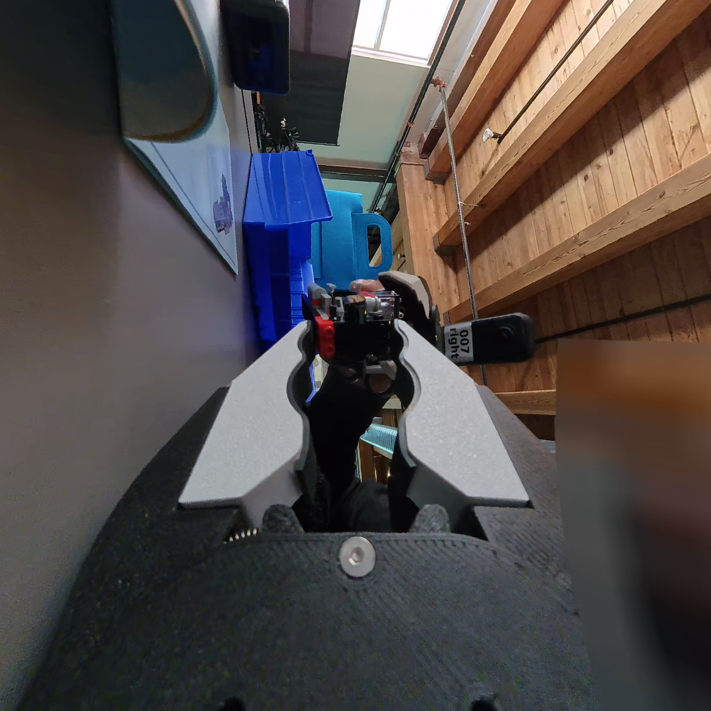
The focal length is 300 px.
1. I'd like to know the distance between the spot at pixel (114,487) and the spot at pixel (653,247).
(A) 3.13m
(B) 1.01m
(C) 2.15m
(D) 1.48m
(A)
2. Estimate the distance that separates the spot at pixel (623,237) and the spot at pixel (484,247).
(A) 10.20m
(B) 3.41m
(C) 1.97m
(D) 5.89m
(C)
3. What depth would a depth sensor at the camera report for the spot at pixel (484,247)?
(A) 6.99m
(B) 2.22m
(C) 1.25m
(D) 3.94m
(D)
4. Using depth, how far is the spot at pixel (337,502) from the spot at pixel (546,89)?
(A) 11.05m
(B) 6.82m
(C) 4.21m
(D) 17.89m
(C)
5. Of the spot at pixel (623,237) and the spot at pixel (337,502), is the latter farther from the camera?
(A) Yes
(B) No
(B)
6. How far into the scene is the spot at pixel (546,89), counting from the camera?
(A) 4.24m
(B) 2.01m
(C) 2.92m
(D) 6.15m
(C)
